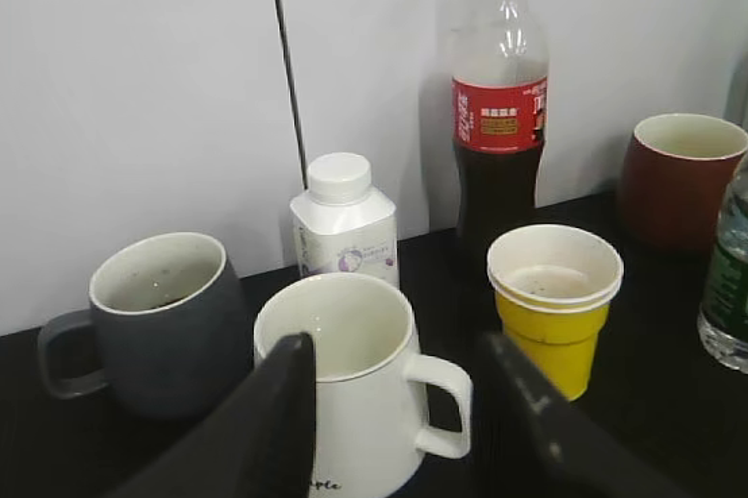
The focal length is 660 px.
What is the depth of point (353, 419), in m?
0.297
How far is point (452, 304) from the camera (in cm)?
45.0
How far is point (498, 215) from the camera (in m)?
0.441
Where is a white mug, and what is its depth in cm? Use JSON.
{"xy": [349, 397], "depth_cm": 29.3}
